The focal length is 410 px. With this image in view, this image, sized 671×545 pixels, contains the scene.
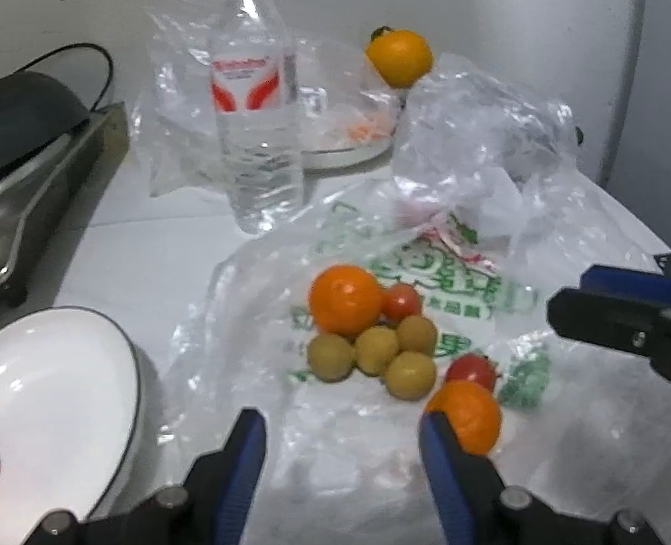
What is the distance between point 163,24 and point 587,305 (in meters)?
0.390

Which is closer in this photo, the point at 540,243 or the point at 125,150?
the point at 540,243

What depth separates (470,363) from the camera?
0.199 metres

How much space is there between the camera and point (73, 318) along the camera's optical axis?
22.5cm

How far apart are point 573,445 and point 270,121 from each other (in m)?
0.290

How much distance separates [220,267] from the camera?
0.212 metres

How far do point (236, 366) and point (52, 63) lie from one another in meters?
0.624

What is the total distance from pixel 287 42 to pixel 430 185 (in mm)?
148

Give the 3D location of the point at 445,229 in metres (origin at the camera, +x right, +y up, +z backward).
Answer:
(0.080, 0.033, -0.289)

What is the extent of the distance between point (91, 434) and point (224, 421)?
0.084 m

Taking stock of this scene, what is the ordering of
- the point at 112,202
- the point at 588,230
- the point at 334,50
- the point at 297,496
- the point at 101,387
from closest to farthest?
the point at 297,496, the point at 101,387, the point at 588,230, the point at 334,50, the point at 112,202

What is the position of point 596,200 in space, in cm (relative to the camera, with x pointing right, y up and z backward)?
(20.4, 6.2, -26.8)

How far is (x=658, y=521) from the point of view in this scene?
0.432 ft

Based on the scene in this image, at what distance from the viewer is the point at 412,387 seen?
0.650 ft

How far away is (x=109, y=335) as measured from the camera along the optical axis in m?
0.213

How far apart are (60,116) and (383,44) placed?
429 mm

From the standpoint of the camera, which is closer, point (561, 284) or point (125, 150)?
point (561, 284)

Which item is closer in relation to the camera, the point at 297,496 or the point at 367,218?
the point at 297,496

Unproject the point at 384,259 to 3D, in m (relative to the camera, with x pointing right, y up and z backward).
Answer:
(0.035, 0.009, -0.288)

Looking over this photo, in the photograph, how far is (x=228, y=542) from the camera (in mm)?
69

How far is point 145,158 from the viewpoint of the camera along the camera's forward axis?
1.265ft

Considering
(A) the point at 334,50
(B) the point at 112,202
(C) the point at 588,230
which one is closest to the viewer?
(C) the point at 588,230

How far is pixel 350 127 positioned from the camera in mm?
405
